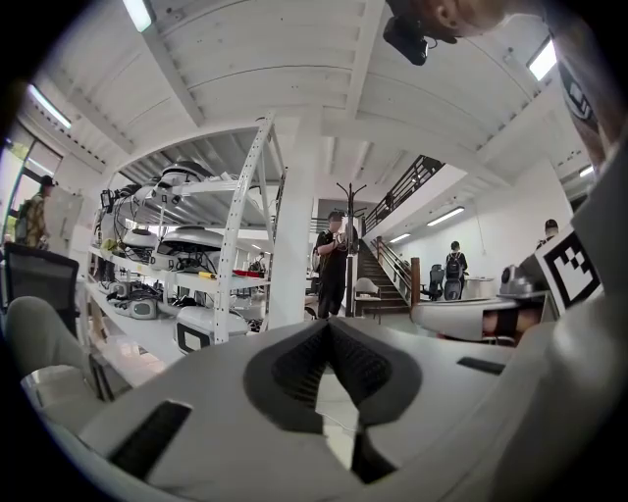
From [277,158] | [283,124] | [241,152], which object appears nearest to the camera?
[241,152]

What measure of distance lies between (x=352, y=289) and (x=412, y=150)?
1.642 meters

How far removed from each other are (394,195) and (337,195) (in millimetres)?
2952

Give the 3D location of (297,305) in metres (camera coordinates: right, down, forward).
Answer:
(-0.142, 0.345, 0.850)

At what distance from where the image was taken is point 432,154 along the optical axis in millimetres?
1343

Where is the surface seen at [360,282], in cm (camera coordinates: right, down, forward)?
(70.8, 62.6, 258.9)

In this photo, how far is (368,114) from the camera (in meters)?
1.216

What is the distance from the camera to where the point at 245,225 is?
1042 mm

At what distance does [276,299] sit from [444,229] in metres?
4.185

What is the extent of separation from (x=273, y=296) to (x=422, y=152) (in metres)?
2.089

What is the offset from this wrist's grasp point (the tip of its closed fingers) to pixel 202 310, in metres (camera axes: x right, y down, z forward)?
(-0.553, 0.231, 0.431)

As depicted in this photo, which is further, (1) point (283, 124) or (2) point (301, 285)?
(1) point (283, 124)

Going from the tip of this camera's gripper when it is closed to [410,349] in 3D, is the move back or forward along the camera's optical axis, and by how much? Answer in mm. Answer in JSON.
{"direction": "back", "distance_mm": 52}

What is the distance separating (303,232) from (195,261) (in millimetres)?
632

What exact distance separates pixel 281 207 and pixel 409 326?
2.477m

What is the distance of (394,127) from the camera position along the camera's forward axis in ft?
4.138

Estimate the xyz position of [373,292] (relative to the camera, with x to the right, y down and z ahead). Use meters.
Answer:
(0.913, 0.782, 2.465)

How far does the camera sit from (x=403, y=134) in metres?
1.283

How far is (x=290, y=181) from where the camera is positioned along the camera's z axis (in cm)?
99.8

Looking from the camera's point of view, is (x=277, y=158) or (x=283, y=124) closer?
(x=277, y=158)

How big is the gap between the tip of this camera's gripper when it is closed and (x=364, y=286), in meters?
2.622

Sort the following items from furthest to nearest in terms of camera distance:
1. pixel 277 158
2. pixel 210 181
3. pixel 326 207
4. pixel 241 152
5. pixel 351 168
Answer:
pixel 326 207
pixel 351 168
pixel 277 158
pixel 241 152
pixel 210 181

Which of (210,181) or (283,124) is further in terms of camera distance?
(283,124)

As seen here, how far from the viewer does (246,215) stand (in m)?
0.849

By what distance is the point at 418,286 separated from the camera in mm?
2788

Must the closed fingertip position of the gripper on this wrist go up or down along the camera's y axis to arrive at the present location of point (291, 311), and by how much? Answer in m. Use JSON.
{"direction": "down", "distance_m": 0.327}

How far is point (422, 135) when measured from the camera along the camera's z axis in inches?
50.34
